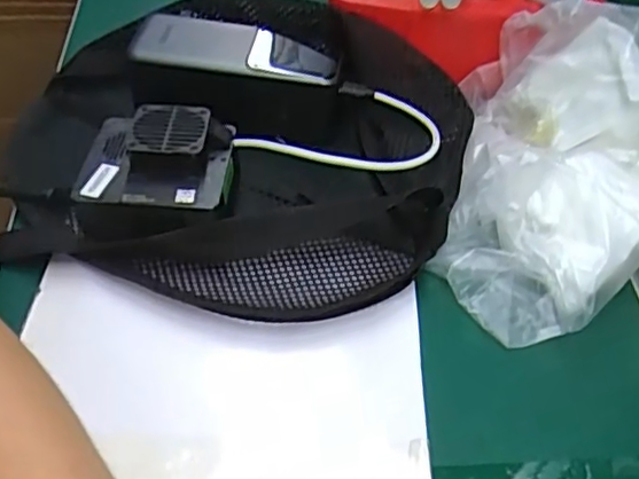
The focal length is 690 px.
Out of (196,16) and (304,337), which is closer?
(304,337)

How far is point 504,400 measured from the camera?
1.116ft

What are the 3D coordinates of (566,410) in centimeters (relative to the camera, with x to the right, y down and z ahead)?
(12.1, 8.4, 33.2)

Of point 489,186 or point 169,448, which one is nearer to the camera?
point 169,448

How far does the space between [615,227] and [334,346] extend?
0.155 metres

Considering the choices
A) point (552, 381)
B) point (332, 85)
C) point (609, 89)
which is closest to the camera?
point (552, 381)

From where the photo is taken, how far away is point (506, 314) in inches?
14.00

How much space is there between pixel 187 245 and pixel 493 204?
165mm

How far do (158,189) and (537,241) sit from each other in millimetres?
201

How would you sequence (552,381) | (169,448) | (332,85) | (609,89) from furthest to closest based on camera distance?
(332,85) → (609,89) → (552,381) → (169,448)

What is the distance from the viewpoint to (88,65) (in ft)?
1.489

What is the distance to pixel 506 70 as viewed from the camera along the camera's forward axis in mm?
434

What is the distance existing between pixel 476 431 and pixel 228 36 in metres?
0.282

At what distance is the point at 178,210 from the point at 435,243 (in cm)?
13.6

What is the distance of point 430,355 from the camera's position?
365 millimetres

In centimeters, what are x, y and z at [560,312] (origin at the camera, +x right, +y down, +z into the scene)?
(12.3, 3.7, 34.9)

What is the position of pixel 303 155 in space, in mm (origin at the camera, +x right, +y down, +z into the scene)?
(-8, -46, 383)

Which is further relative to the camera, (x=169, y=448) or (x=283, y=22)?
(x=283, y=22)

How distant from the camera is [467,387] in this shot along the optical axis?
0.349m

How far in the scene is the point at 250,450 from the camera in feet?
1.001

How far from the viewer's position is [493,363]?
0.350m

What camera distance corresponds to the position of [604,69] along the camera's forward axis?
385 millimetres

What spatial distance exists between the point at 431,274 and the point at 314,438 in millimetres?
122
